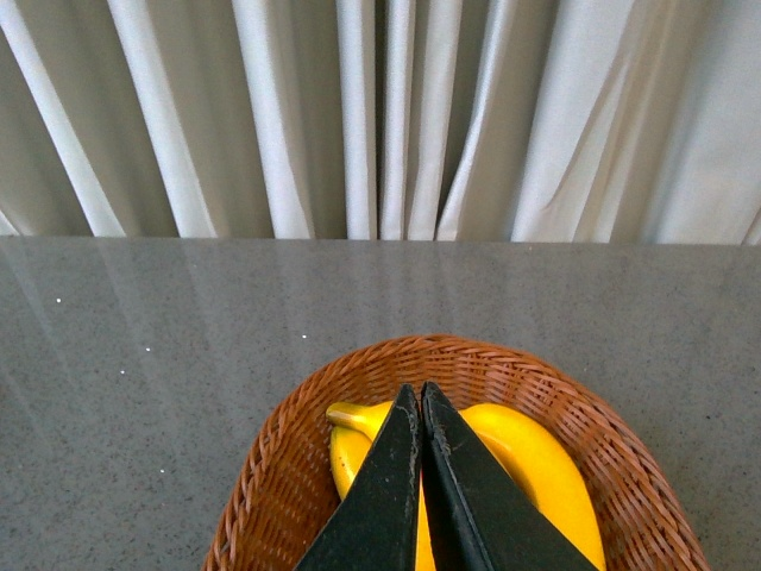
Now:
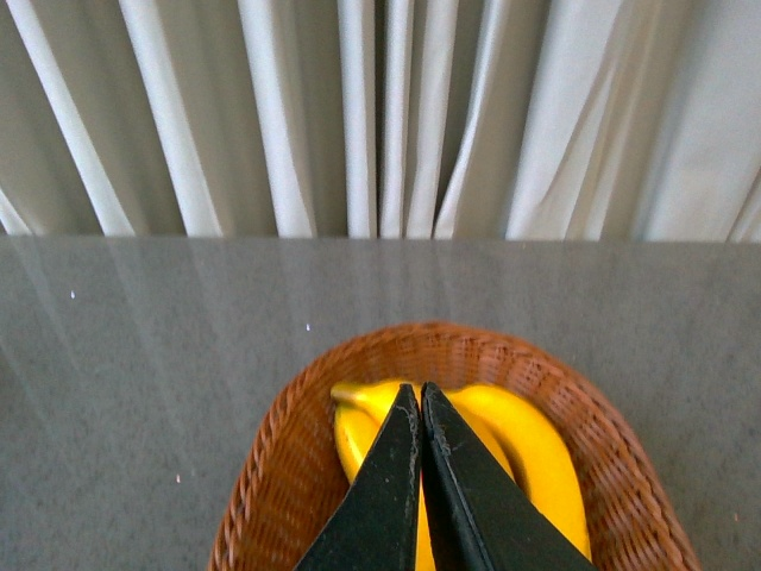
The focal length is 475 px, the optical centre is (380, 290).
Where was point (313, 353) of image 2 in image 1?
[309, 364]
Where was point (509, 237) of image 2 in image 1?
[515, 239]
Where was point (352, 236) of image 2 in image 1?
[351, 237]
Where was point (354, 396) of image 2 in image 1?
[352, 417]
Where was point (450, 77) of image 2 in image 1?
[454, 72]
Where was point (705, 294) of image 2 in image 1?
[722, 301]
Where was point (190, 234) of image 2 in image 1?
[183, 236]
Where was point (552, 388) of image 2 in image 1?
[564, 408]
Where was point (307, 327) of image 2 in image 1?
[303, 335]
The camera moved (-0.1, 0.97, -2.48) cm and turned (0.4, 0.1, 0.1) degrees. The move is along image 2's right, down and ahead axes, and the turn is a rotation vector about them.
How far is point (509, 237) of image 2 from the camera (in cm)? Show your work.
In image 1: (515, 239)
Lens distortion: small
Without the rotation = (515, 239) rotated by (-0.4, -0.1, -0.1) degrees = (514, 242)
Disparity in x = 514 - 509 = 5 px, too small to triangulate
Depth by eye ~ 64.0 cm
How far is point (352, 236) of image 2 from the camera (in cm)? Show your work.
In image 1: (351, 237)
Lens distortion: small
Without the rotation = (351, 237) rotated by (-0.4, -0.1, -0.1) degrees = (350, 240)
Disparity in y = 240 - 236 = 4 px, too small to triangulate
Depth by eye ~ 65.8 cm
